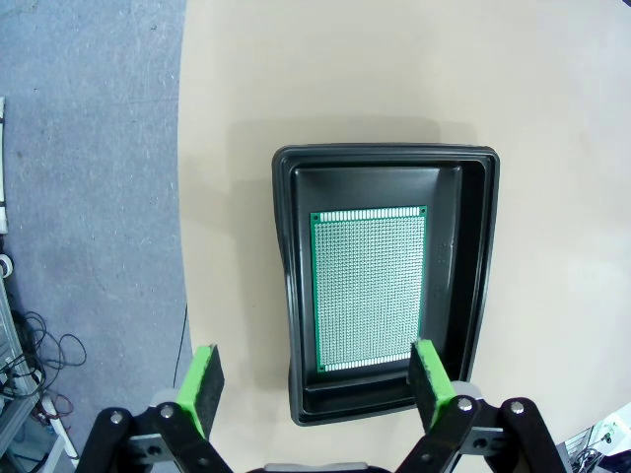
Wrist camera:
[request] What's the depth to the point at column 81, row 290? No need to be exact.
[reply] 107 centimeters
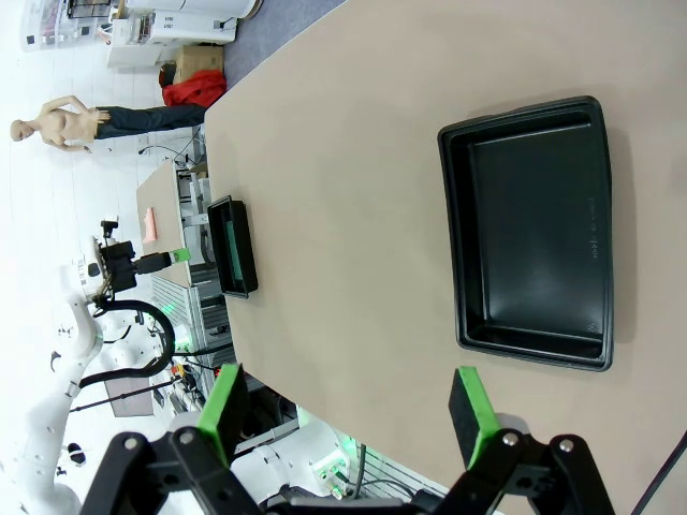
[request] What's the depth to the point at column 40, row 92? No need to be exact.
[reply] 219 centimeters
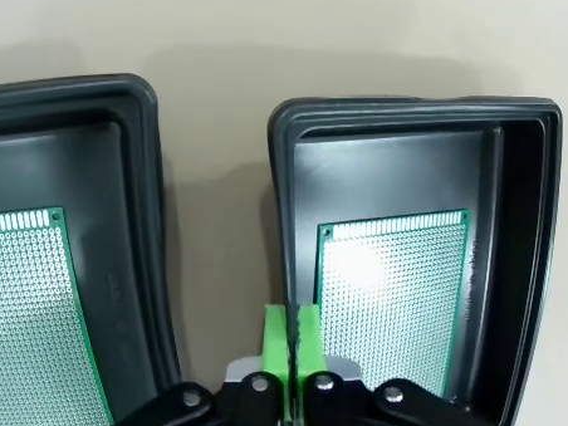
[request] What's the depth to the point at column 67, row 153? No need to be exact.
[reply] 14 centimeters
